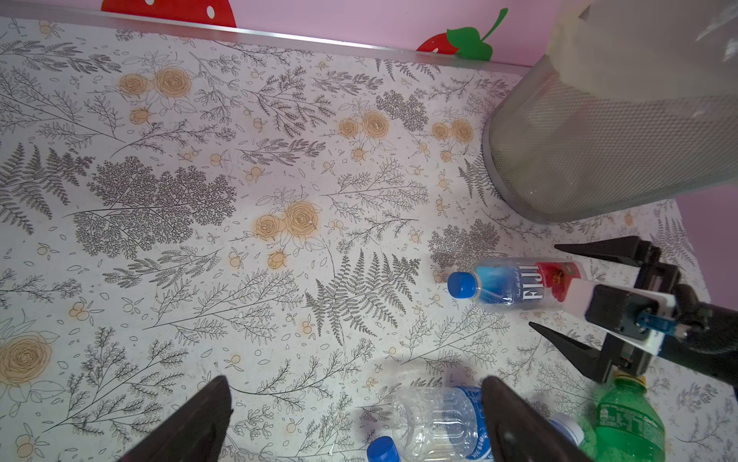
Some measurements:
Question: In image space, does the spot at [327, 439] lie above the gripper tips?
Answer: No.

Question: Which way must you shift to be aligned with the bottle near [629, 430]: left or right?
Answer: Right!

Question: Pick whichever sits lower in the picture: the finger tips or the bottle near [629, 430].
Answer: The bottle near [629, 430] is lower in the picture.

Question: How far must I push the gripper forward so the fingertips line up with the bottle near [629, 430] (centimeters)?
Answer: 12.4 centimeters from the fingertips.

